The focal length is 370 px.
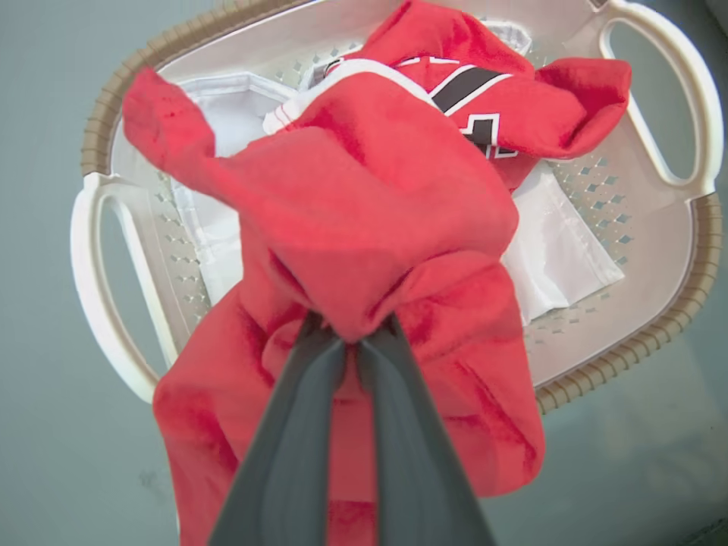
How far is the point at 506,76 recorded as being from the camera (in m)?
0.18

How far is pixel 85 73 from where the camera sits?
1.027 feet

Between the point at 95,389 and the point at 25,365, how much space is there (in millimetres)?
67

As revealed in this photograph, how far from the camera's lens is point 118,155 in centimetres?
17.6

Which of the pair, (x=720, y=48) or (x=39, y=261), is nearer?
(x=39, y=261)

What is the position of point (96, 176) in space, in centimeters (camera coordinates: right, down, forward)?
(-12.6, -4.6, 16.4)

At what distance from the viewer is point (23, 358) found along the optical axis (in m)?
0.30

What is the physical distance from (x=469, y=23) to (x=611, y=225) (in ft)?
0.49

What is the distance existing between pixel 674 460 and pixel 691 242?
0.26m

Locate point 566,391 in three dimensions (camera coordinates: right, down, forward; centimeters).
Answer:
(9.5, 5.6, 18.0)

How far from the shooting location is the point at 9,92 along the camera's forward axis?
0.31 metres

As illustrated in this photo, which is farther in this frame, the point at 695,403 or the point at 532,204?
the point at 695,403

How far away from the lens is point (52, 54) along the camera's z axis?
1.020ft

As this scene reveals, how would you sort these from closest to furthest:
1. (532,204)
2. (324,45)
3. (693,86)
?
(693,86)
(324,45)
(532,204)

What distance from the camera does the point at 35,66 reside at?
30.9 cm

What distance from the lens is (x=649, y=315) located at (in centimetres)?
19.7

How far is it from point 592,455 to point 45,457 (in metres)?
0.48

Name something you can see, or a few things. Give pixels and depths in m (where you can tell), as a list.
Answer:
- white perforated basket [700, 249]: 0.190 m
- soft red jersey [379, 205]
